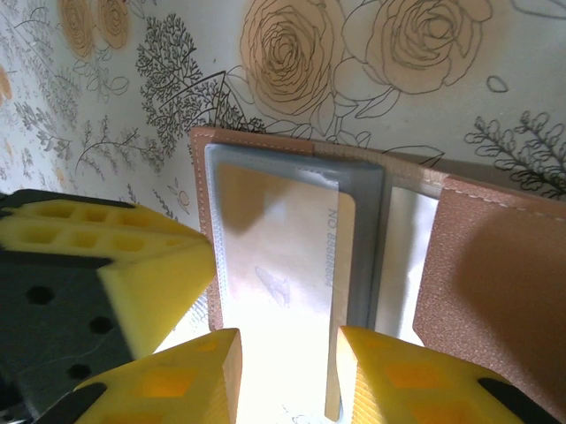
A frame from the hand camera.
In camera coordinates, pixel column 87, row 284 has a depth of 0.091 metres.
In the real scene, pixel column 87, row 284 and pixel column 67, row 265 are separated by 0.007 metres, point to point.
For pixel column 237, row 261 versus pixel column 67, row 265, closer to the camera is pixel column 67, row 265.
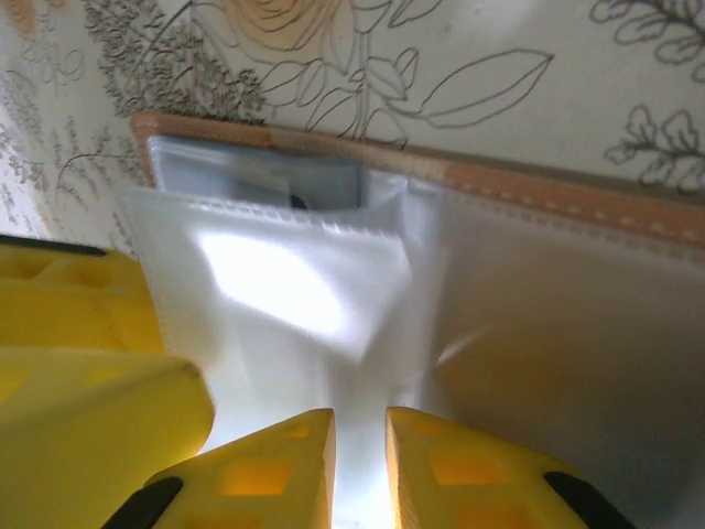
In camera coordinates, pixel column 436, row 308 has a depth of 0.076 metres.
In the real scene, pixel column 187, row 79 and pixel column 489, row 219 are separated by 0.086 metres, point to point.
For pixel column 489, row 219 versus pixel column 258, row 202, closer to the camera is pixel column 489, row 219.
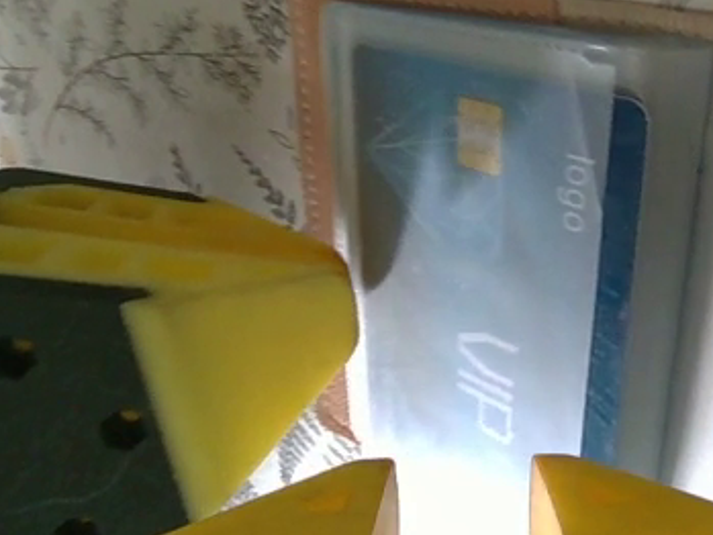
In camera coordinates, pixel column 344, row 470 has a depth of 0.089 metres.
In the real scene, pixel column 344, row 470 and pixel column 517, row 421 are separated by 0.052 metres, point to point.
For pixel column 152, row 13 versus pixel column 577, row 395, closer to the camera is pixel column 577, row 395.
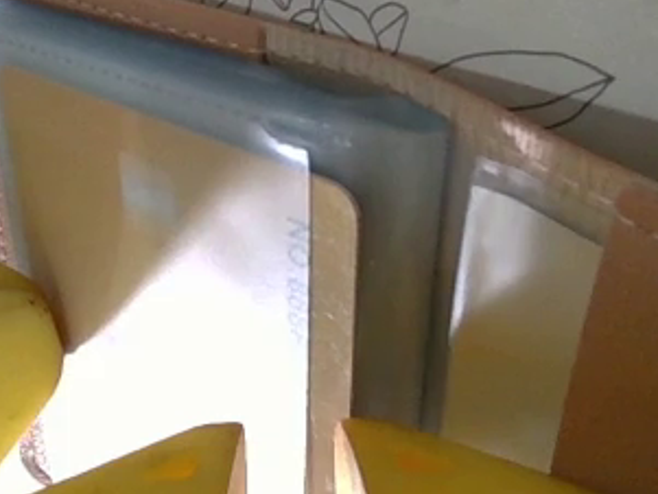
In camera coordinates, pixel column 62, row 40 has a depth of 0.107 metres.
In the real scene, pixel column 460, row 110 and pixel column 259, row 265 are separated by 0.032 metres, point to point.
